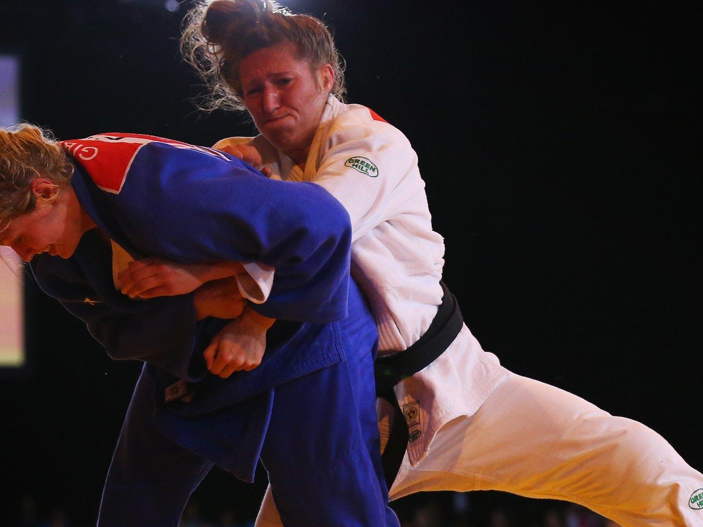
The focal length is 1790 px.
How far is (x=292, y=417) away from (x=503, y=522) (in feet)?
35.8

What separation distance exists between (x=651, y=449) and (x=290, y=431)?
675 millimetres

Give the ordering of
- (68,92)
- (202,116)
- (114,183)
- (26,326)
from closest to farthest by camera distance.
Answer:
(114,183), (202,116), (68,92), (26,326)

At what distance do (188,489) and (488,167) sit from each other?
5.51m

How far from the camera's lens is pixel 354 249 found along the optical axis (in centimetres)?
314

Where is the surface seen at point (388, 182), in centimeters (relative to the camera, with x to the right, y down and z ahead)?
(6, -14, 311)

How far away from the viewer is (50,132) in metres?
3.21

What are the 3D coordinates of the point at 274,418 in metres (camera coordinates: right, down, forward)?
(-0.13, 0.25, 2.95)

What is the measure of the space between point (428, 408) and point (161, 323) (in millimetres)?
644

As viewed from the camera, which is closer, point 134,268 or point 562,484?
point 134,268

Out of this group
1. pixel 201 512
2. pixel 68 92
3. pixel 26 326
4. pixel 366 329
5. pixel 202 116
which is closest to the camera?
pixel 366 329

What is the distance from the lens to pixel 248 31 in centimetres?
347

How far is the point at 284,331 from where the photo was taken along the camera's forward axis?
2.95m

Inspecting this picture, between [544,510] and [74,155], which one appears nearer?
[74,155]

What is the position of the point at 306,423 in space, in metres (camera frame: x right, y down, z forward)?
(-0.07, 0.26, 2.90)

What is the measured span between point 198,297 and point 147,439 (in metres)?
0.49

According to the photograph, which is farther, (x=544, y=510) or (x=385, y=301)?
(x=544, y=510)

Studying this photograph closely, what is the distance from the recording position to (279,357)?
2.91 metres

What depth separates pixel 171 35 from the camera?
5.36 meters

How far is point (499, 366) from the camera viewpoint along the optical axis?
11.4ft

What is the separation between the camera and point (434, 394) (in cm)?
326

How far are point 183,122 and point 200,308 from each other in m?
2.37

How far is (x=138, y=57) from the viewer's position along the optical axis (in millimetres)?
6003
